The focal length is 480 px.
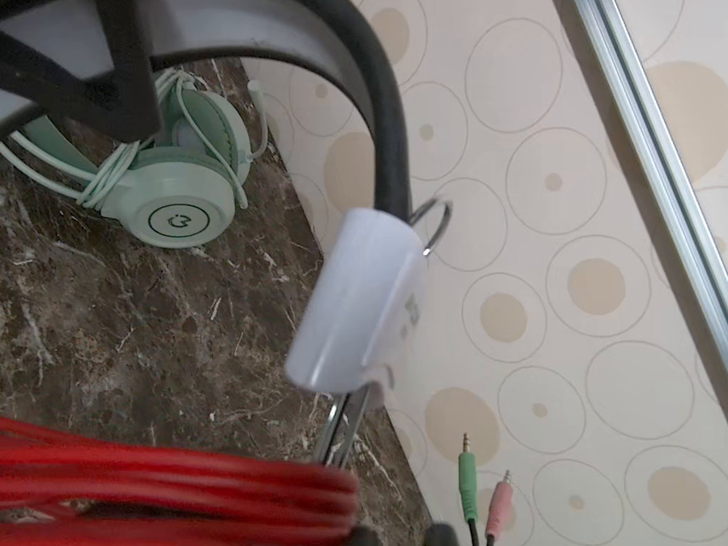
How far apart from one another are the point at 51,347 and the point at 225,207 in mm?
172

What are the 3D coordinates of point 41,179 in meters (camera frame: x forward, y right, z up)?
(0.409, -0.256, 0.070)

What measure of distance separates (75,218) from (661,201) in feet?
1.692

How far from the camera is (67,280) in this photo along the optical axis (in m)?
0.422

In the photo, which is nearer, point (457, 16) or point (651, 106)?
point (651, 106)

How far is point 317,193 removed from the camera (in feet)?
2.171

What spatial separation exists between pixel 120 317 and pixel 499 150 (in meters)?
0.404

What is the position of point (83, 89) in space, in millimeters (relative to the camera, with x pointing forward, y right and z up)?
(150, -82, 51)

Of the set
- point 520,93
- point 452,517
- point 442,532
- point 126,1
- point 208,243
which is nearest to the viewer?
point 442,532

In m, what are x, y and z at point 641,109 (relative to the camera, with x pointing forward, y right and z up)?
(0.406, 0.246, 0.135)

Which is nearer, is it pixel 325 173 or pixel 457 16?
pixel 457 16

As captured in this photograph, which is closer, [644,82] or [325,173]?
[644,82]

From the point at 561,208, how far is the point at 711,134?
0.471 ft

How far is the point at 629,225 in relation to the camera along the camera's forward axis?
457mm

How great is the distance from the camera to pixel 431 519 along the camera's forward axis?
0.659m

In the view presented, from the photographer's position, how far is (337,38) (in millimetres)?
116

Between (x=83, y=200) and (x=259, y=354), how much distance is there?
0.719 feet

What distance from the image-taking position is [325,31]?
121 millimetres

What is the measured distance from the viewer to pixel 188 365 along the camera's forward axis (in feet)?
1.558

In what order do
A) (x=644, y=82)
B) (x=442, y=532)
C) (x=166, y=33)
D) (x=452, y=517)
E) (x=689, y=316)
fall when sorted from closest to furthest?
1. (x=442, y=532)
2. (x=166, y=33)
3. (x=644, y=82)
4. (x=689, y=316)
5. (x=452, y=517)

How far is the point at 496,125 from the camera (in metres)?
0.513

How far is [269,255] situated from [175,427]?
0.721 feet

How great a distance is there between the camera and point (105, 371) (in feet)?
1.379
